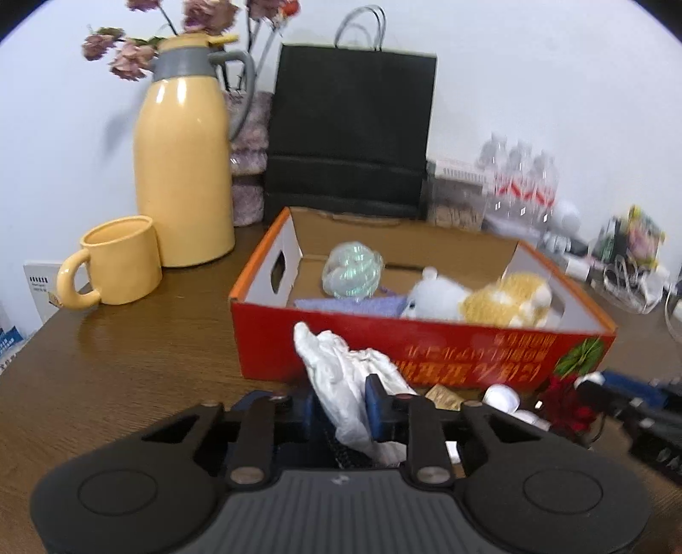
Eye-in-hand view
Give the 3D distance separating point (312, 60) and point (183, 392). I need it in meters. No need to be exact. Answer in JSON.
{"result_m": 0.49}
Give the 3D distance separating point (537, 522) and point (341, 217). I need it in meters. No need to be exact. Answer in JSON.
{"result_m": 0.38}
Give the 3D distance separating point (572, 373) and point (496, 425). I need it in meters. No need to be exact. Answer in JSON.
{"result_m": 0.22}
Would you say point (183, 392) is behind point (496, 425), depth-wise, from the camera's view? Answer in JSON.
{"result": true}
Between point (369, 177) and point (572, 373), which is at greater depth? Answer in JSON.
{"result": "point (369, 177)"}
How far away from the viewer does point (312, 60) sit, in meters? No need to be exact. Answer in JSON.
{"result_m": 0.38}
